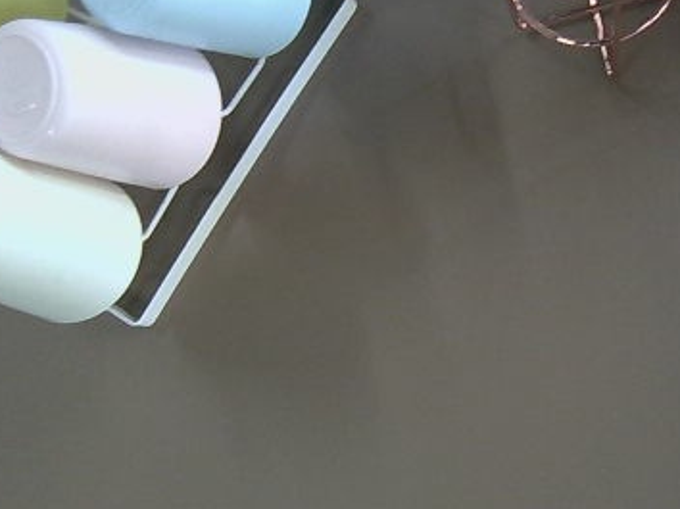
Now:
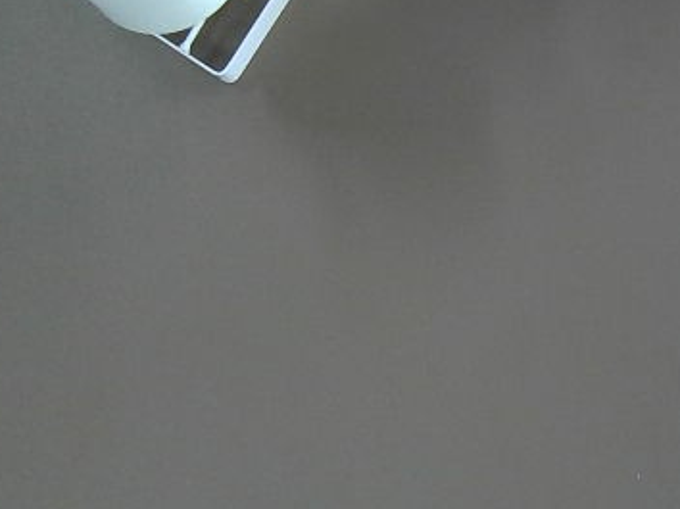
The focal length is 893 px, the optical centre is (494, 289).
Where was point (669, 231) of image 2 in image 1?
[520, 457]
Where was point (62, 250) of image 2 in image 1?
[3, 474]
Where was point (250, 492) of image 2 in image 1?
out of view
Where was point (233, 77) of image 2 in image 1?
[148, 323]
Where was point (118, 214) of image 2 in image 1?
[50, 442]
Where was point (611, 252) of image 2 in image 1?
[471, 476]
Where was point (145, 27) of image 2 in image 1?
[55, 319]
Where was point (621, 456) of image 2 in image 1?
out of view
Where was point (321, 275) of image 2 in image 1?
[223, 497]
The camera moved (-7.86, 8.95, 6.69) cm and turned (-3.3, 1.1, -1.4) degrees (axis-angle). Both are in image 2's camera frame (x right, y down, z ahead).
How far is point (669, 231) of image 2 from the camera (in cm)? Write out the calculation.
Same point in image 1: (520, 457)
Lens distortion: small
Corrected for the turn = (520, 457) rotated by (3.3, -1.1, 1.4) degrees = (499, 405)
Shift in y = 405 - 231 = 174 px
Pixels from centre = 405 - 289 = 116 px
Depth = (focal length · move down - pixels from centre · move ahead) / shift = (893 · 8.95 - 116 · 6.69) / 174 = (7992.35 - 776.04) / 174 = 7216.31 / 174 = 41.5 cm
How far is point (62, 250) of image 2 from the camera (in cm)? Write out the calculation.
Same point in image 1: (3, 474)
Lens distortion: small
Corrected for the turn = (3, 474) rotated by (3.3, -1.1, 1.4) degrees = (-18, 410)
Shift in y = 410 - 250 = 160 px
Pixels from centre = 410 - 289 = 121 px
Depth = (focal length · move down - pixels from centre · move ahead) / shift = (893 · 8.95 - 121 · 6.69) / 160 = (7992.35 - 809.49) / 160 = 7182.86 / 160 = 44.9 cm
